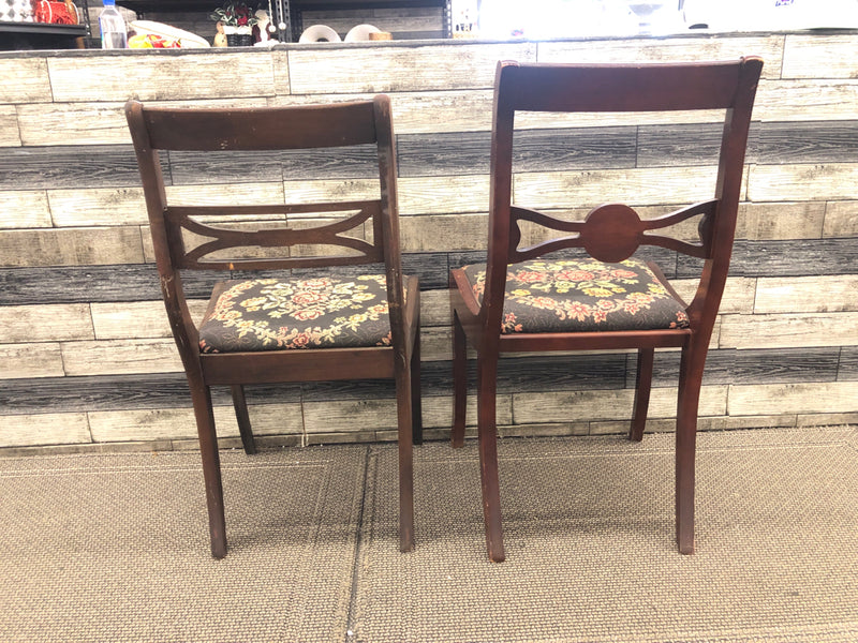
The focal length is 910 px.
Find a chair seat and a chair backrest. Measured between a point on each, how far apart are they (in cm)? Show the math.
Chair seat: pixel (582, 297), depth ≈ 168.2 cm
Chair backrest: pixel (269, 237), depth ≈ 149.2 cm
Offset in the image plane ≈ 55.3 cm
Depth offset = 168.2 − 149.2 = 19.0 cm
Total distance = √(offset in the image plane² + depth offset²) = √(55.3² + 19.0²) = 58.5 cm
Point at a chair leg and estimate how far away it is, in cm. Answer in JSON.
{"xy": [686, 443], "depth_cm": 170.8}
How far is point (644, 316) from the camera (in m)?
1.635
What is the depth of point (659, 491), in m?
1.907
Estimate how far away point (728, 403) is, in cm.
214.6
